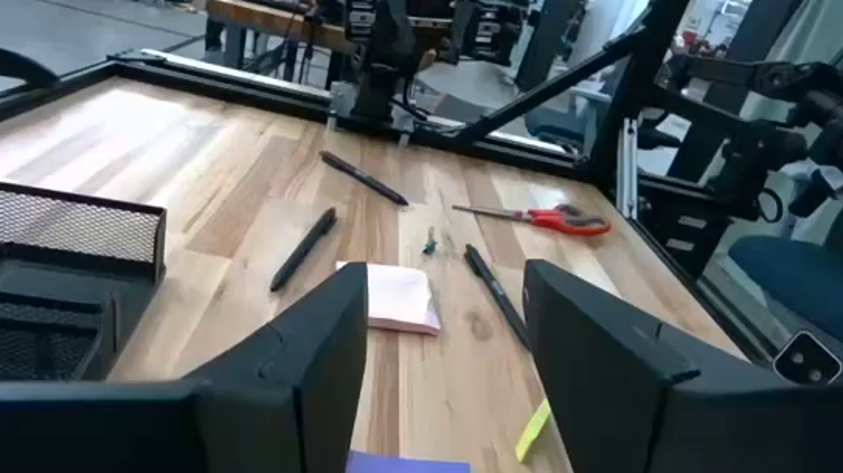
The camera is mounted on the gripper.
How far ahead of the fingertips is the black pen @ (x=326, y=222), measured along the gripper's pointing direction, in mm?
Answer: 336 millimetres
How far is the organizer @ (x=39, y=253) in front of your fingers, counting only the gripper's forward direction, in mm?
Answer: 206 millimetres
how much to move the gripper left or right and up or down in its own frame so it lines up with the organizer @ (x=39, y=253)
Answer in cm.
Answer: 25.9 centimetres left and 9.5 centimetres down
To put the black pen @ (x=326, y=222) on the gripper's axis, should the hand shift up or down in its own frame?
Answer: down
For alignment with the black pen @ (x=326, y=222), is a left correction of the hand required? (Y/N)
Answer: Y
